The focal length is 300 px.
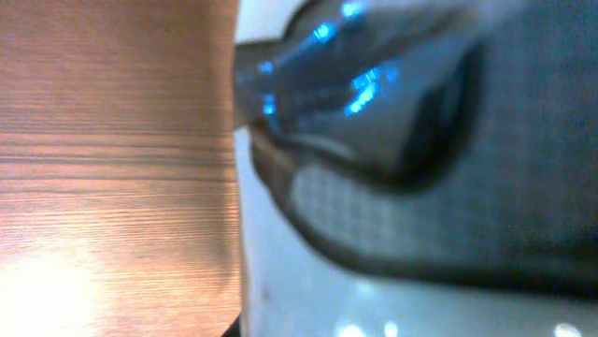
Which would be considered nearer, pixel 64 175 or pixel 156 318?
pixel 64 175

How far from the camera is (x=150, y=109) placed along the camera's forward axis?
6.66 inches

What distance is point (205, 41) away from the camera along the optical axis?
0.16m

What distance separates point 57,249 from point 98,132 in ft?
0.29

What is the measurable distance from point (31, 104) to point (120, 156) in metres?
0.05

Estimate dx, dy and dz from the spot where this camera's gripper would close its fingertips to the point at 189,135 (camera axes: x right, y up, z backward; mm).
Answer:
(-62, 54, -81)

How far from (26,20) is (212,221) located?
0.467ft

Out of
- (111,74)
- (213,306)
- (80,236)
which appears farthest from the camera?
(213,306)

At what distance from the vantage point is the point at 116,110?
0.551 ft

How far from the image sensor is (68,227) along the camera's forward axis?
0.19 m

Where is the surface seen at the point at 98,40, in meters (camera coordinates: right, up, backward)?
(-0.102, 0.065, -0.155)

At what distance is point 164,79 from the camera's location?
164 mm

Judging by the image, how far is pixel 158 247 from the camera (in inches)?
7.92

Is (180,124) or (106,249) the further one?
(106,249)

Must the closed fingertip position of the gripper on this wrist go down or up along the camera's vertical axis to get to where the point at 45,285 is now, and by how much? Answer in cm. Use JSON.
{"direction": "down", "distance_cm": 4.6}

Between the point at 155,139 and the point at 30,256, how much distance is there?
120mm

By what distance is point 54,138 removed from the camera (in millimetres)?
170

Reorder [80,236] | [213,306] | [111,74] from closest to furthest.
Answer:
[111,74], [80,236], [213,306]

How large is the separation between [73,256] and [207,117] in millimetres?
132

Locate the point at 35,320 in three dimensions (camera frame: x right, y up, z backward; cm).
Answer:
(-18.6, -10.9, -21.4)

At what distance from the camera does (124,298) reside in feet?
0.70

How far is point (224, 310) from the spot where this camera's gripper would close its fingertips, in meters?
0.16

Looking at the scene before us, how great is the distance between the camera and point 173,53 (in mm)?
160

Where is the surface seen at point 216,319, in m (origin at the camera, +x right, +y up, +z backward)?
(-0.060, -0.114, -0.227)

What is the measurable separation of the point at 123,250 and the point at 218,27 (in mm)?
153
